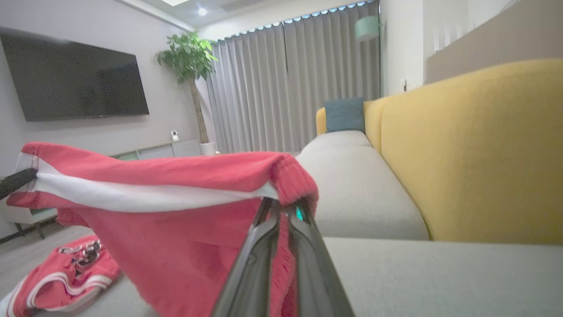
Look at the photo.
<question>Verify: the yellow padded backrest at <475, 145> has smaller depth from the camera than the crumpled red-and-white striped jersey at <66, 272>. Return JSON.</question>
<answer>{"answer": false}</answer>
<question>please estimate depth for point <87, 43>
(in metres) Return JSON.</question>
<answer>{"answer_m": 2.126}</answer>
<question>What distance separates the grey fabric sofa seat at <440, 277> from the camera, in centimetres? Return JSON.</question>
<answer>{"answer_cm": 29.3}</answer>
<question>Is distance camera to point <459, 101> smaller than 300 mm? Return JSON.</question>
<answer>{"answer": false}</answer>
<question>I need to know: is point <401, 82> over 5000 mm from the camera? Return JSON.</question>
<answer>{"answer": false}</answer>
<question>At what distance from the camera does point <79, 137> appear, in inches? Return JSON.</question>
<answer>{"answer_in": 80.8}</answer>
